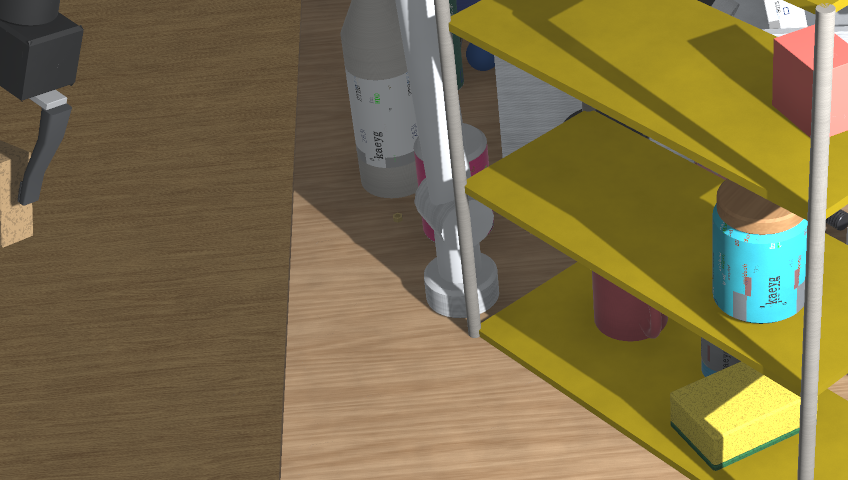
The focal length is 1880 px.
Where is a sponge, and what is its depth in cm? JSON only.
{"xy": [734, 414], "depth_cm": 162.8}
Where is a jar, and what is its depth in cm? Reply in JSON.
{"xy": [757, 256], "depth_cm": 147.0}
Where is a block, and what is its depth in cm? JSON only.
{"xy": [799, 80], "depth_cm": 140.6}
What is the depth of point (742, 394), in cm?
164.7
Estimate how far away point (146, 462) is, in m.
2.874
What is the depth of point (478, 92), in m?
2.154
